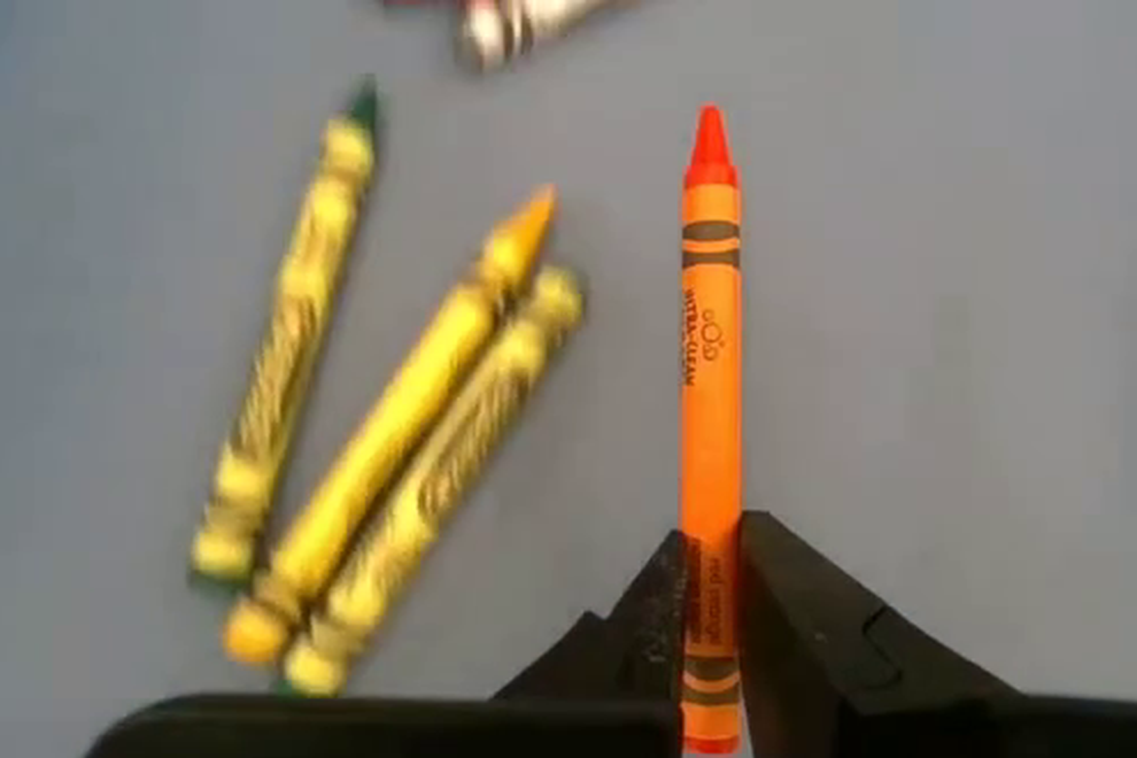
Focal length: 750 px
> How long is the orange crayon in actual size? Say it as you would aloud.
ninety millimetres
